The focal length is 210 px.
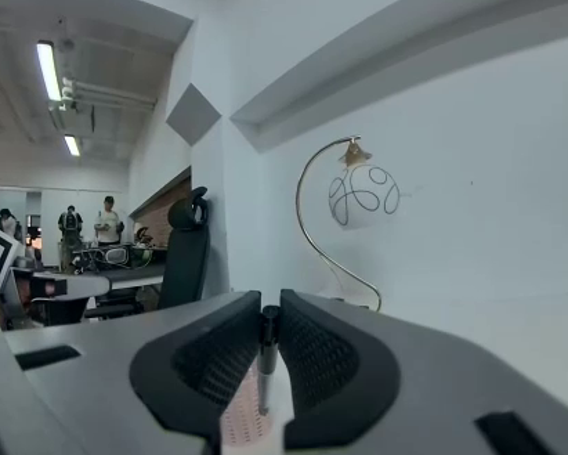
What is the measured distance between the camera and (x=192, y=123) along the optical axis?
36.60 inches

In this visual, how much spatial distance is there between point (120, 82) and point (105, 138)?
7.064 feet

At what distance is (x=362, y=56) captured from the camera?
1.628 ft

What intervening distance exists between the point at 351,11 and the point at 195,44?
0.76 metres

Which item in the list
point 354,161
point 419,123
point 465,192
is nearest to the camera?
point 354,161

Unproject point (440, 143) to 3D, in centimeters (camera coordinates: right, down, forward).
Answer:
(40.0, -19.7, 43.2)

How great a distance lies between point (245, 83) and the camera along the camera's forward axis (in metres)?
0.72

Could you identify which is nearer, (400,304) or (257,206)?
(400,304)

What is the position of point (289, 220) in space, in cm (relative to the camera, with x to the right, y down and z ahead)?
(2.2, -2.7, 83.3)

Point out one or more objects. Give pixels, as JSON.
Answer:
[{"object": "pen", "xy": [267, 349]}, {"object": "pink holder", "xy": [243, 428]}]

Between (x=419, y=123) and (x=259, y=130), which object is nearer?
(x=419, y=123)

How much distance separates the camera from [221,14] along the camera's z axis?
0.80 m

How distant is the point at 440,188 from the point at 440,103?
22.5 centimetres

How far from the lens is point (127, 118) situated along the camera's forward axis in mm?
3021

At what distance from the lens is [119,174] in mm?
4546

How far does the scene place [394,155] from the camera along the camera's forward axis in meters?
0.52

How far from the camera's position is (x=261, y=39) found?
2.057 ft

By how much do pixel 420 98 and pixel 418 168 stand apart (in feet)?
0.63
